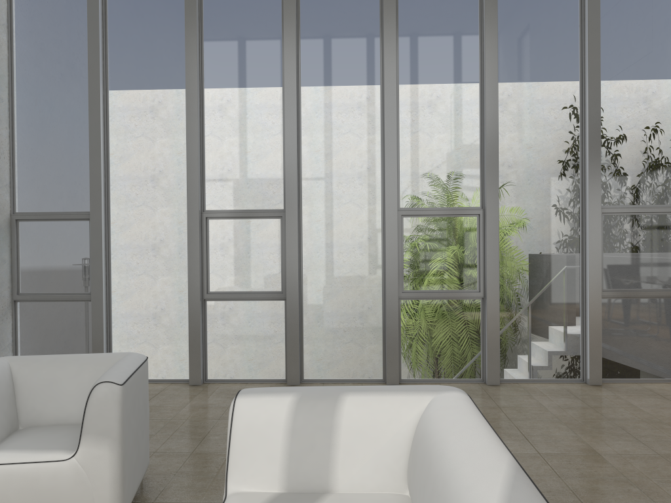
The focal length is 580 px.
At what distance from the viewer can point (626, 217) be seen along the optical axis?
17.5 feet

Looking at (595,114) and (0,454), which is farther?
(595,114)

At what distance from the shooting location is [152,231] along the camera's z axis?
18.1 ft

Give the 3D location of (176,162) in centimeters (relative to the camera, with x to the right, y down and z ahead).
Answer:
(-150, -84, 549)

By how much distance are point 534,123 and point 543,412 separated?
260 centimetres

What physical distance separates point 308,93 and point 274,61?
0.45 meters

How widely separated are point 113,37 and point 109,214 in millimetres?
1672

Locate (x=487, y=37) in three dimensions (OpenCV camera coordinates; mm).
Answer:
(1376, -1932, 5247)

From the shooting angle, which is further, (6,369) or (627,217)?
(627,217)

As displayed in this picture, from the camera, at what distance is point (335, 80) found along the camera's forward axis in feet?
17.8

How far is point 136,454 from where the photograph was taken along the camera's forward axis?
2.84 m

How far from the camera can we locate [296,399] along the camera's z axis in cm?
227

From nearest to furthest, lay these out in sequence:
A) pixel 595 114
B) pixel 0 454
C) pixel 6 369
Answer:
1. pixel 0 454
2. pixel 6 369
3. pixel 595 114

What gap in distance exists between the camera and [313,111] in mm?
5430

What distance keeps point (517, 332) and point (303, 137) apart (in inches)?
106

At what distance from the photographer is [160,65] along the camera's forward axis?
5.48m

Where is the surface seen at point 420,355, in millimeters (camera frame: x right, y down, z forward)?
(791, 975, 5418)

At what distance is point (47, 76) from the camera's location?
552cm

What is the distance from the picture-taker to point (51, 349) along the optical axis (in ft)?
18.2

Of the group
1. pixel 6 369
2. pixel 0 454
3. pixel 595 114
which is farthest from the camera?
pixel 595 114

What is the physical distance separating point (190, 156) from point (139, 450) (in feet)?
10.2

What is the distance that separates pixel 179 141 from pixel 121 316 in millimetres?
1750

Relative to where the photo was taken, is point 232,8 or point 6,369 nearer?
point 6,369
